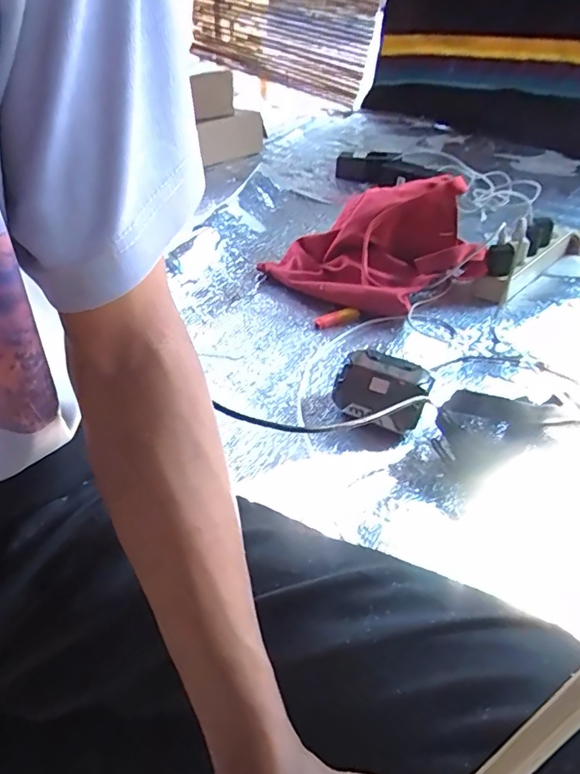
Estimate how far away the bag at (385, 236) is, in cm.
80.8
